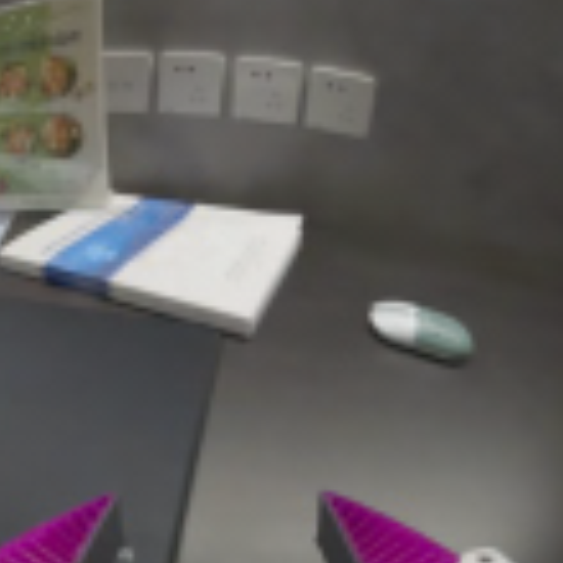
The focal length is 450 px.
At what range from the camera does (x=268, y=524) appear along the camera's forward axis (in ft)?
0.890

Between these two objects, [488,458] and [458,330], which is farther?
[458,330]

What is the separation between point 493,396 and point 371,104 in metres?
0.446

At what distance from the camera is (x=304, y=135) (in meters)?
0.669

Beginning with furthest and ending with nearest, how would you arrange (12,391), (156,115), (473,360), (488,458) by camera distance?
(156,115) > (473,360) > (488,458) > (12,391)

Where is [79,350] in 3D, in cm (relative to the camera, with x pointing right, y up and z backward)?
(-18.6, -6.2, -38.2)

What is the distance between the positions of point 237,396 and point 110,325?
152 millimetres

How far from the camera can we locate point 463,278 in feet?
2.317

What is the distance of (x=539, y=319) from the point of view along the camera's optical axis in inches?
25.04

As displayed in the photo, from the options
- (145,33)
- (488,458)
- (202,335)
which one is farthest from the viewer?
(145,33)

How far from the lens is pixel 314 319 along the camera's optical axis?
0.513 meters

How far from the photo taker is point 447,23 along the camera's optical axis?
0.568 meters

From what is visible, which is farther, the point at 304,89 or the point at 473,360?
the point at 304,89

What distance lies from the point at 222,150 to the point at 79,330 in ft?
1.285

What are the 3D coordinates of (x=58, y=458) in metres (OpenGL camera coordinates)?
(-0.157, -0.125, -0.274)

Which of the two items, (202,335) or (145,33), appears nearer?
(202,335)

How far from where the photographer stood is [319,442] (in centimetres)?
34.9

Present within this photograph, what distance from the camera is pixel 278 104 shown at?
64.8 centimetres

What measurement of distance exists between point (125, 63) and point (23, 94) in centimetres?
16.5

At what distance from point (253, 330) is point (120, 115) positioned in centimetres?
44.1

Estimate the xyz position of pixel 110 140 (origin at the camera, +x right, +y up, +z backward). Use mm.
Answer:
(-272, 237, -672)

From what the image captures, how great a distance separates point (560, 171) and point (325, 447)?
0.657m

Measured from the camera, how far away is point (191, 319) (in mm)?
459
